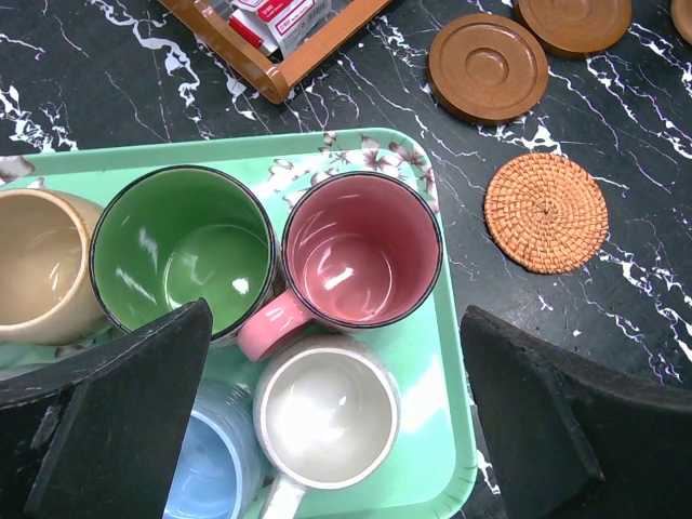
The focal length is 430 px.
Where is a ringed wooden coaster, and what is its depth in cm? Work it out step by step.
Pixel: (487, 62)
Opposite edges: (428, 69), (547, 69)
Apparent span = 547 - 428 = 119 px
Actual span ≈ 10.9 cm
Distance = focal length · actual span / apparent span = 430 · 10.9 / 119 = 39.4 cm
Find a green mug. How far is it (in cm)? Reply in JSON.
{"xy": [184, 237], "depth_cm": 32.1}
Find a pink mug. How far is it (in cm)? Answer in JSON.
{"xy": [361, 243], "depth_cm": 33.7}
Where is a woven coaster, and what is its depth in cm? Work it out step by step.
Pixel: (546, 211)
Opposite edges: (501, 167), (590, 257)
Apparent span = √((590 - 501)² + (257 - 167)²) = 127 px
Actual span ≈ 10.6 cm
Distance = focal length · actual span / apparent span = 430 · 10.6 / 127 = 35.9 cm
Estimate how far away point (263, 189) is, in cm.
35.3
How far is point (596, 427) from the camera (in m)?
0.071
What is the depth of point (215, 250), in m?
0.331
